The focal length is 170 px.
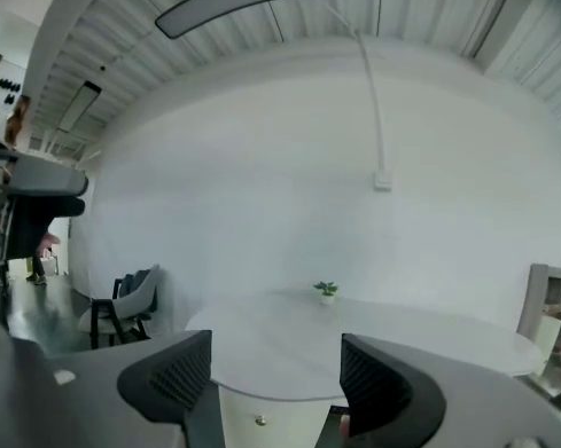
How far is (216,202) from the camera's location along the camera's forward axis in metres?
0.98

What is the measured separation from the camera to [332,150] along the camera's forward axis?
0.84m

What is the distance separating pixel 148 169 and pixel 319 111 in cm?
132.9

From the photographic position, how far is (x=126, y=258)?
117.3 cm

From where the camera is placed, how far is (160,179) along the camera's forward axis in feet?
3.75

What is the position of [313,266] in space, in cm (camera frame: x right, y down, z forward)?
(15.9, 20.0, 79.3)

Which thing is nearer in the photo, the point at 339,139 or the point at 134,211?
the point at 339,139

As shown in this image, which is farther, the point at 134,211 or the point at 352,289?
the point at 134,211

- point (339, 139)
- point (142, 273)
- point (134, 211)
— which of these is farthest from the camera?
point (134, 211)

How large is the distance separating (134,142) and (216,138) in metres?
1.07

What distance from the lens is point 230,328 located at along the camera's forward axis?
1.359ft

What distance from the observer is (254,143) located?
95.8cm

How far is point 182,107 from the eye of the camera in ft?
3.92

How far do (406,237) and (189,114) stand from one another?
64.11 inches

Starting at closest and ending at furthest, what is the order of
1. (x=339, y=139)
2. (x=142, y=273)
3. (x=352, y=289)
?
(x=352, y=289) < (x=339, y=139) < (x=142, y=273)

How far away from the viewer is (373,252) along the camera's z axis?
0.73 m

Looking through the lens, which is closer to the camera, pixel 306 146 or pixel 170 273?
pixel 306 146

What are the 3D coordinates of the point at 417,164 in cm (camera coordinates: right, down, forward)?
(67.1, -31.5, 72.3)

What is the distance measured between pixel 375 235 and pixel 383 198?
0.585 feet

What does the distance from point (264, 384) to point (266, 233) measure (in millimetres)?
693

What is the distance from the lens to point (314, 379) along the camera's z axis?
238mm

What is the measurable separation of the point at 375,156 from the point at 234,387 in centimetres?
99.8

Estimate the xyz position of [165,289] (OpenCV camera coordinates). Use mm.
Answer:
(-805, 437, 1015)
